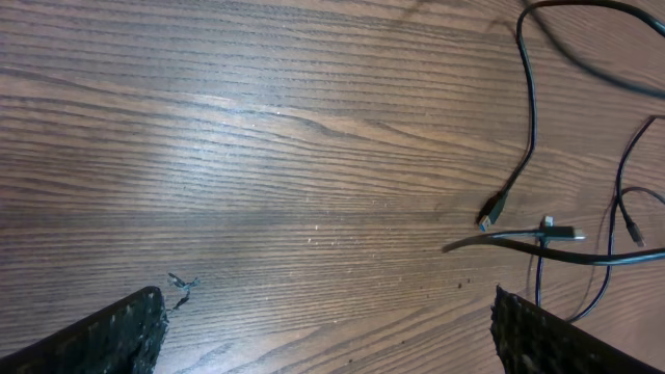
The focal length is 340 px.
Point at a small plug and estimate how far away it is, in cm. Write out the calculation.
Location: (493, 208)
Opposite edges: (479, 228), (503, 193)
Span in the image = sqrt((503 - 479)^2 + (228 - 193)^2) = 42 px
Real span ≈ 4.5 cm
Distance = focal length * real span / span in the image = 340 * 4.5 / 42 = 36.4 cm
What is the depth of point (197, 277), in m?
0.22
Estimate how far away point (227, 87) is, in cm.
21.6
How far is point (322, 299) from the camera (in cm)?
26.3
